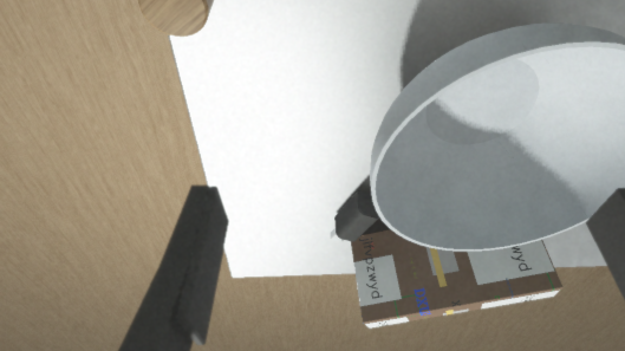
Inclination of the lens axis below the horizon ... 41°
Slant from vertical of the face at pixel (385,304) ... 12°
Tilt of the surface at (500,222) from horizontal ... 75°
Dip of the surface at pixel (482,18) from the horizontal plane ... 0°
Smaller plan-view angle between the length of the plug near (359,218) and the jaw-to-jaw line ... 62°
